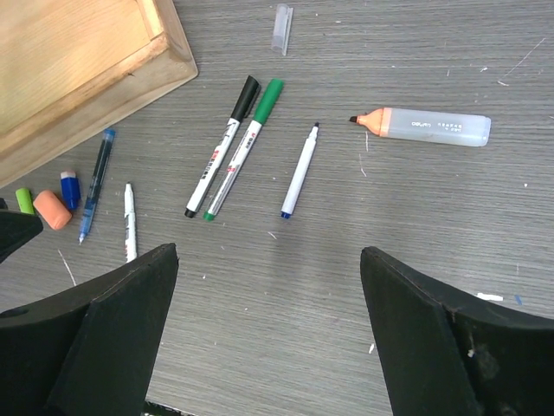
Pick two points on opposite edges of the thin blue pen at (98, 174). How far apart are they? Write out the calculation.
Actual size ≈ 12.5 cm
Edges: (80, 244), (110, 129)
Size in the image = √((110 - 80)² + (244 - 129)²) = 119 px
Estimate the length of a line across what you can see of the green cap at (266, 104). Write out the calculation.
Actual size ≈ 4.0 cm
Edges: (258, 121), (278, 80)
Size in the image = √((278 - 258)² + (121 - 80)²) = 46 px
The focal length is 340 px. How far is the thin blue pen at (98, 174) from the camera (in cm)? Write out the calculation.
Depth = focal length · actual size / size in the image = 340 · 12.5 / 119 = 35.7 cm
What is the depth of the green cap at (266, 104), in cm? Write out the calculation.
Depth = focal length · actual size / size in the image = 340 · 4.0 / 46 = 29.6 cm
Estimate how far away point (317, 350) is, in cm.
28.7
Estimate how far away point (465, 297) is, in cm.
8.7
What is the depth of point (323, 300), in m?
0.288
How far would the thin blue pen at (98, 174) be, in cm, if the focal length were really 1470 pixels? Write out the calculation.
Depth = focal length · actual size / size in the image = 1470 · 12.5 / 119 = 154.4 cm
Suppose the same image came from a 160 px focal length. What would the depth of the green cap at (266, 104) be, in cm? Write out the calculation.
Depth = focal length · actual size / size in the image = 160 · 4.0 / 46 = 13.9 cm
